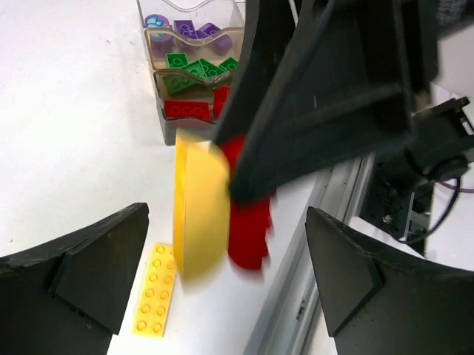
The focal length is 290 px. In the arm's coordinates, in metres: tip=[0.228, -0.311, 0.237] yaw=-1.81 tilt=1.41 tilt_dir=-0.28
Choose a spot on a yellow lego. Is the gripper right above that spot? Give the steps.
Yellow lego: pixel (153, 306)
Where the gripper would land: (225, 212)
Gap right in the picture ≈ -0.036 m
Gap up in the picture ≈ -0.025 m
Picture right, in the arm's axes = (cos(yaw), sin(yaw)) = (cos(-1.81), sin(-1.81)) = (-0.237, -0.972)
Picture up, in the arm's axes = (-sin(yaw), cos(yaw)) = (0.972, -0.237)
Move = gap right * picture right + gap up * picture up = -0.036 * (-0.237, -0.972) + (-0.025) * (0.972, -0.237) = (-0.016, 0.041) m
New position = tip + move = (0.228, -0.311) + (-0.016, 0.041) = (0.212, -0.270) m
Length of the move = sqrt((-0.016)^2 + 0.041^2) = 0.044 m
Lined up (within 0.02 m)? 0.044 >= 0.02, so no
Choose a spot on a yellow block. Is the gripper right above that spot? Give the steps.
Yellow block: pixel (201, 218)
Where the gripper would land: (225, 212)
Gap right in the picture ≈ -0.015 m
Gap up in the picture ≈ -0.015 m
Picture right, in the arm's axes = (cos(yaw), sin(yaw)) = (cos(-1.81), sin(-1.81)) = (-0.237, -0.972)
Picture up, in the arm's axes = (-sin(yaw), cos(yaw)) = (0.972, -0.237)
Move = gap right * picture right + gap up * picture up = -0.015 * (-0.237, -0.972) + (-0.015) * (0.972, -0.237) = (-0.011, 0.018) m
New position = tip + move = (0.228, -0.311) + (-0.011, 0.018) = (0.217, -0.293) m
Length of the move = sqrt((-0.011)^2 + 0.018^2) = 0.021 m
Lined up (within 0.02 m)? 0.021 >= 0.02, so no
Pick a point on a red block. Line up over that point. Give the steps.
Red block: pixel (176, 109)
Where the gripper would land: (225, 212)
Gap right in the picture ≈ -0.042 m
Gap up in the picture ≈ 0.228 m
Picture right, in the arm's axes = (cos(yaw), sin(yaw)) = (cos(-1.81), sin(-1.81)) = (-0.237, -0.972)
Picture up, in the arm's axes = (-sin(yaw), cos(yaw)) = (0.972, -0.237)
Move = gap right * picture right + gap up * picture up = -0.042 * (-0.237, -0.972) + 0.228 * (0.972, -0.237) = (0.232, -0.013) m
New position = tip + move = (0.228, -0.311) + (0.232, -0.013) = (0.460, -0.324) m
Length of the move = sqrt(0.232^2 + (-0.013)^2) = 0.232 m
Lined up before moving (within 0.02 m)? 0.232 >= 0.02, so no
